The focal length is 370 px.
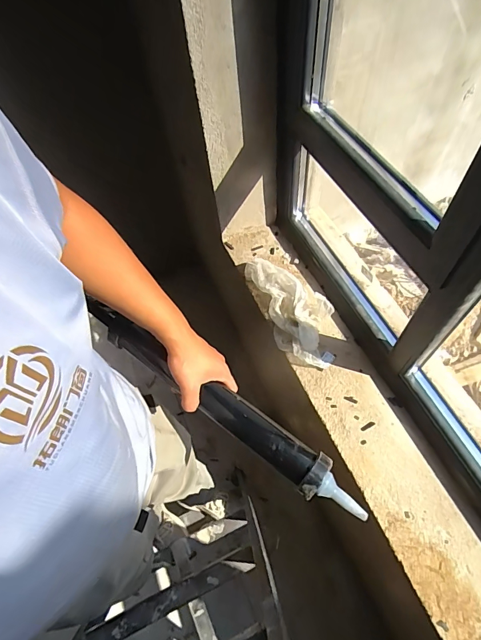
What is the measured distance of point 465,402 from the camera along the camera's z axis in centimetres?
94.5

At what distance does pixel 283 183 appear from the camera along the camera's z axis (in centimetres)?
116.6

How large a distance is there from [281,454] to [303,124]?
0.771 meters

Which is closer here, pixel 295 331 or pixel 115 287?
pixel 115 287

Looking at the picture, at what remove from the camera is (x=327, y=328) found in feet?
3.604

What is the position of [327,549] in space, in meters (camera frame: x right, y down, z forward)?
(0.323, 0.859, 1.398)

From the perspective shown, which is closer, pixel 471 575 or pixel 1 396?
pixel 1 396

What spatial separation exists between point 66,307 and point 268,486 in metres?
1.502

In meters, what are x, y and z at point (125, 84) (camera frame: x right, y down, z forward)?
(-0.339, -0.698, 1.108)

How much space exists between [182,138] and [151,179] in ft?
1.832

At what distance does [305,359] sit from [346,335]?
163 millimetres

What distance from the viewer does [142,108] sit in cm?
116.3

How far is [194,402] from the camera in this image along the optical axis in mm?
537

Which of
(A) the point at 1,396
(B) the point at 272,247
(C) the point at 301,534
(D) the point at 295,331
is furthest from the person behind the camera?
(C) the point at 301,534

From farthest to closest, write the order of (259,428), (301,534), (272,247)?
(301,534)
(272,247)
(259,428)

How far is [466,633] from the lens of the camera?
73.0cm

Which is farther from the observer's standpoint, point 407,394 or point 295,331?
point 295,331

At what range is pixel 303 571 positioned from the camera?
1.399 meters

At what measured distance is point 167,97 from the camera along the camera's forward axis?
3.343 ft

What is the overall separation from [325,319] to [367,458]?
39.5 centimetres

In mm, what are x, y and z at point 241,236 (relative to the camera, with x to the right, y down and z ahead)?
(3, -294, 1312)

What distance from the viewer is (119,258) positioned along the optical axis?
1.571ft

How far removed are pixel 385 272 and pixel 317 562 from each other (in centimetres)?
149.0
